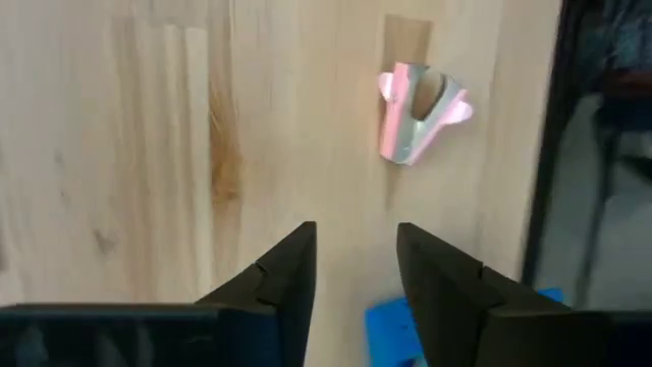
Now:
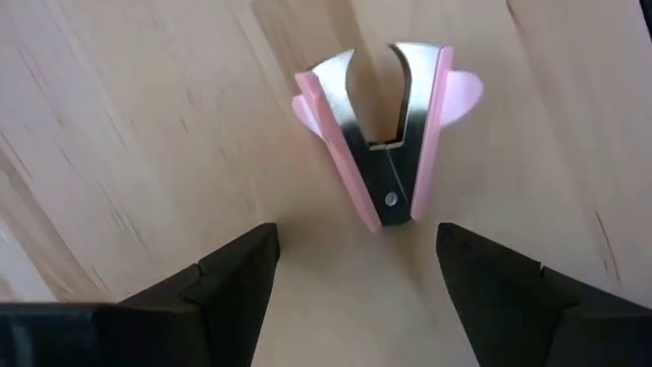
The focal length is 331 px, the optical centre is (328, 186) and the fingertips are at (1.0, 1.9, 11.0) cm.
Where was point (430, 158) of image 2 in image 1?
[432, 137]
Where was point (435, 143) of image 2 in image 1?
[438, 130]
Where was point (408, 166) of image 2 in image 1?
[420, 136]
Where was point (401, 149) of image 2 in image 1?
[423, 125]
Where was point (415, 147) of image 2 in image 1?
[428, 128]
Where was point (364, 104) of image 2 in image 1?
[410, 95]
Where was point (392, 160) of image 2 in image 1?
[415, 129]
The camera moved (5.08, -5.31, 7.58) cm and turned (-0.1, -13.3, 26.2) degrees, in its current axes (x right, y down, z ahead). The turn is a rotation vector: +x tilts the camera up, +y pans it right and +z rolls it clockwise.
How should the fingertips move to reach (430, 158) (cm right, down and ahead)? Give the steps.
In image 1: (432, 137)
Lens distortion: small
Corrected for the turn = (432, 137) rotated by (0.1, 13.3, -26.2) degrees = (484, 68)
Disparity in y = 68 - 158 = -90 px
Pixels from centre = 68 - 186 = -118 px
Depth = (focal length * move down - pixels from centre * move ahead) / disparity = (331 * (-5.31) - (-118) * 7.58) / (-90) = (-1757.61 - (-894.44)) / (-90) = -863.17 / (-90) = 9.6 cm
Right of the camera = (x - centre x) * depth / focal length = (430 - 328) * 9.6 / 331 = 3.0 cm
Down from the camera = (y - centre y) * depth / focal length = (158 - 186) * 9.6 / 331 = -0.8 cm
Offset = (right, down, depth) - fingertips = (3.0, -0.8, 9.6) - (1.0, 1.9, 11.0) = (2.0, -2.7, -1.4) cm
Between the fingers? no
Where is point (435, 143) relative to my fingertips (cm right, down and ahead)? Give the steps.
In image 1: (438, 130)
Lens distortion: small
Corrected for the turn = (438, 130) rotated by (0.1, 13.3, -26.2) degrees = (487, 58)
Disparity in y = 58 - 143 = -85 px
Pixels from centre = 58 - 186 = -128 px
Depth = (focal length * move down - pixels from centre * move ahead) / disparity = (331 * (-5.31) - (-128) * 7.58) / (-85) = (-1757.61 - (-970.24)) / (-85) = -787.37 / (-85) = 9.3 cm
Right of the camera = (x - centre x) * depth / focal length = (435 - 328) * 9.3 / 331 = 3.0 cm
Down from the camera = (y - centre y) * depth / focal length = (143 - 186) * 9.3 / 331 = -1.2 cm
Offset = (right, down, depth) - fingertips = (3.0, -1.2, 9.3) - (1.0, 1.9, 11.0) = (2.0, -3.1, -1.7) cm
Between the fingers? no
